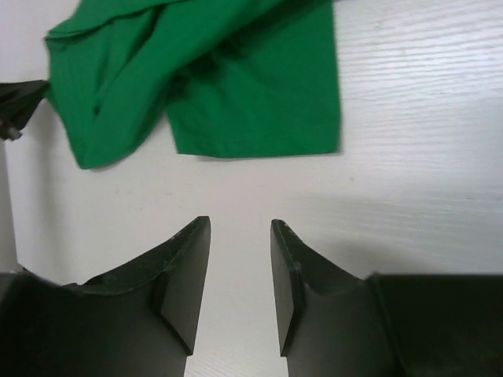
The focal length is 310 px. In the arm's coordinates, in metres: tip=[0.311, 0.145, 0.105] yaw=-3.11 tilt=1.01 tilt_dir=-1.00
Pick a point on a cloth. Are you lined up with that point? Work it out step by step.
Cloth: pixel (240, 71)
Spot straight below the gripper: (324, 209)
Offset right in the picture ≈ -0.070 m
Offset up in the picture ≈ 0.107 m
Picture right, in the arm's axes = (cos(yaw), sin(yaw)) = (cos(-3.11), sin(-3.11)) = (-1.000, -0.032)
Picture up, in the arm's axes = (-sin(yaw), cos(yaw)) = (0.032, -1.000)
Move = offset right × picture right + offset up × picture up = -0.070 × (-1.000, -0.032) + 0.107 × (0.032, -1.000) = (0.073, -0.105) m
Target = tip + move = (0.311, 0.145) + (0.073, -0.105) = (0.384, 0.040) m
Distance to move = √(0.073² + (-0.105)²) = 0.128 m
Lined up (within 0.02 m)? 0.128 ≥ 0.02, so no
